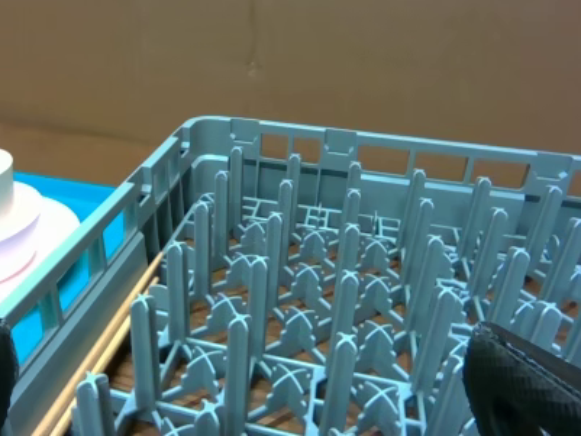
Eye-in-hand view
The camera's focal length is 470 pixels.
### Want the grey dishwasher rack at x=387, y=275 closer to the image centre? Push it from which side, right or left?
right

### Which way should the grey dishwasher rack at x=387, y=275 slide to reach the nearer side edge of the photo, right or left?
right

